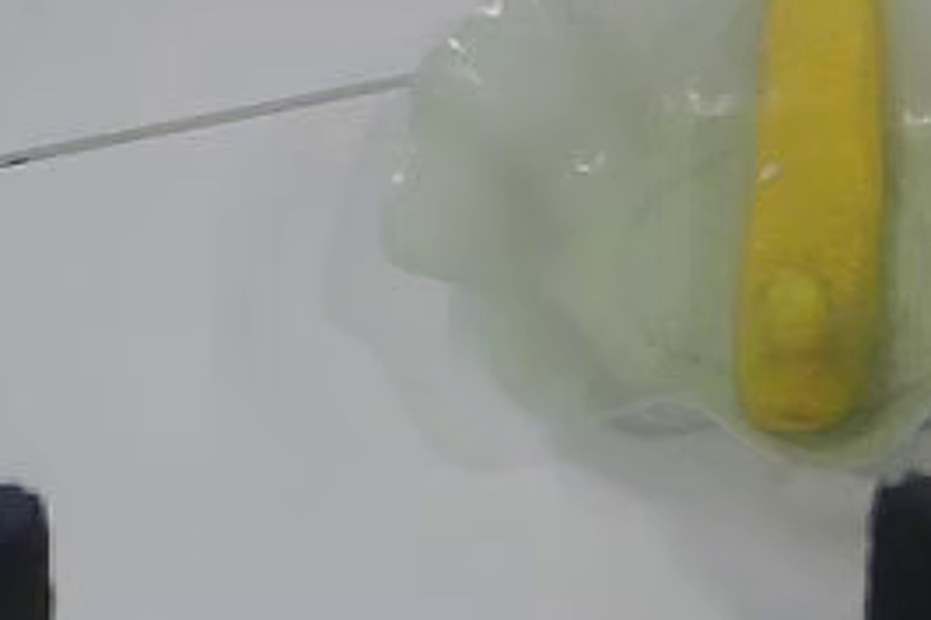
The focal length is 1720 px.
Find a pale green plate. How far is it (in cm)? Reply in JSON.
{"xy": [579, 152], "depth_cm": 54.4}
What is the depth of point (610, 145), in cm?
54.9
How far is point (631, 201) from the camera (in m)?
0.541
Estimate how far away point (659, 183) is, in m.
0.544
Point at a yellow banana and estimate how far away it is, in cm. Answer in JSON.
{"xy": [813, 310], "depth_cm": 39.2}
